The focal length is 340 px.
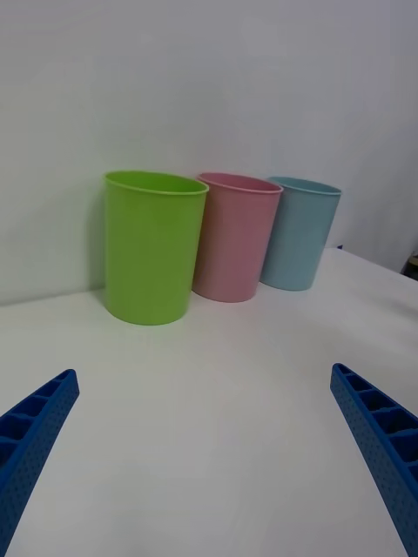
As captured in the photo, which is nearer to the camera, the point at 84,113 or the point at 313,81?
the point at 84,113

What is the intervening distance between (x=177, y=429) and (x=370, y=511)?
20.3 cm

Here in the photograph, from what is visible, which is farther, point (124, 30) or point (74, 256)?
point (74, 256)

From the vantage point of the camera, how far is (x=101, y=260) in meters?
0.62

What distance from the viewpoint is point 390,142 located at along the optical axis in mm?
992

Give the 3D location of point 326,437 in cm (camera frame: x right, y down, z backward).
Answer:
(13.7, 18.0, -39.0)

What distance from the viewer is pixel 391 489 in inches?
3.83

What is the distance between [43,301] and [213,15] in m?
0.53

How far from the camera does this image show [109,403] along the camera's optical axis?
393 mm

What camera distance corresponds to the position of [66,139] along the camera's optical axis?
0.49 metres

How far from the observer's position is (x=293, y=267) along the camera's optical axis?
2.310 ft

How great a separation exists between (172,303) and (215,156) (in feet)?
0.99

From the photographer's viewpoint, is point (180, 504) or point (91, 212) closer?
point (180, 504)

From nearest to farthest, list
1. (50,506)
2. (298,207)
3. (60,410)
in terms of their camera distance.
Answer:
(60,410), (50,506), (298,207)

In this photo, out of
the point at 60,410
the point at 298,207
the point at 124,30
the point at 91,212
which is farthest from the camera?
the point at 298,207

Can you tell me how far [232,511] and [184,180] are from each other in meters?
0.47

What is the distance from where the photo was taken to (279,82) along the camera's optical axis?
0.66 metres

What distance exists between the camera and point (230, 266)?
0.61m

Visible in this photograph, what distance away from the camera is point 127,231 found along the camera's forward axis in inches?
19.10

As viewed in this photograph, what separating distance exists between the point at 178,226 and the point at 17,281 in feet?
0.90

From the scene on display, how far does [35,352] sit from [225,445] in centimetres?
27.5

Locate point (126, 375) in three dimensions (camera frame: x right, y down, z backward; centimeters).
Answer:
(-10.3, 12.2, -43.6)

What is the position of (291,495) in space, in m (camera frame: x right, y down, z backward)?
(0.080, 0.205, -0.323)
